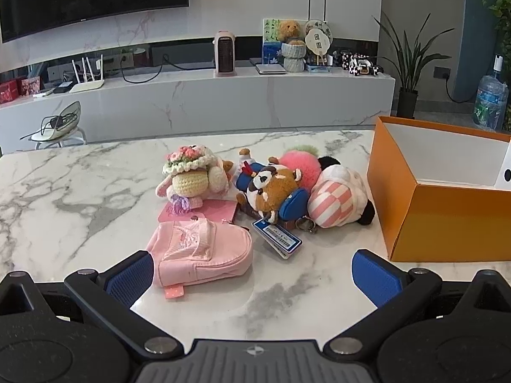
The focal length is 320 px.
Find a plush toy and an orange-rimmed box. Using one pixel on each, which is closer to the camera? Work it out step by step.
Plush toy: pixel (192, 169), depth ~ 40.4 cm
Orange-rimmed box: pixel (458, 194), depth ~ 30.3 cm
Compare the depths: 30.3 < 40.4
Closer: orange-rimmed box
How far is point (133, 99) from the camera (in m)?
1.55
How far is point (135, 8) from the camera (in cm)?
143.5
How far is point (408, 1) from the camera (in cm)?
170.1
